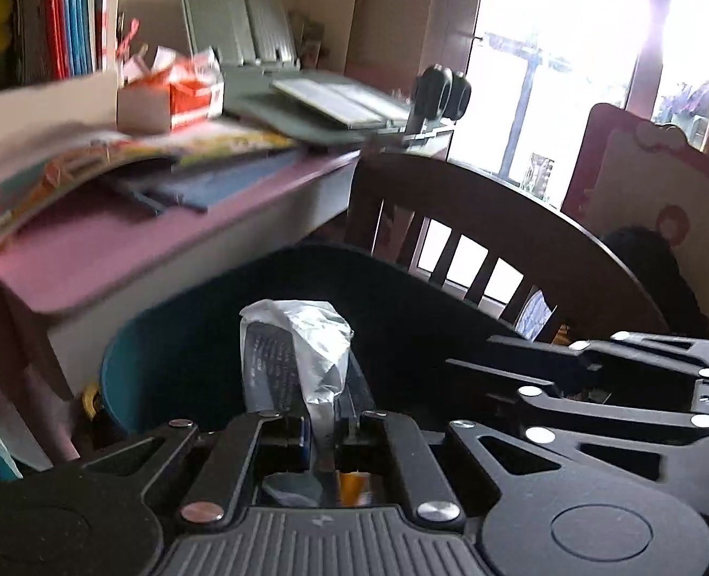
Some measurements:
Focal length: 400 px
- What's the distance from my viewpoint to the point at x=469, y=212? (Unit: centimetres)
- About 44.1 cm.
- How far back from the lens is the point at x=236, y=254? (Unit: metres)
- About 0.372 m.
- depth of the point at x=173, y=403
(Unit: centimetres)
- About 23.5 cm.
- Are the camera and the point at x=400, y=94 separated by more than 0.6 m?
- Yes.
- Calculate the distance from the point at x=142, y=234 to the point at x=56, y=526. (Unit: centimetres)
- About 26.8 cm.
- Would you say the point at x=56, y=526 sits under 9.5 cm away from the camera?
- Yes.
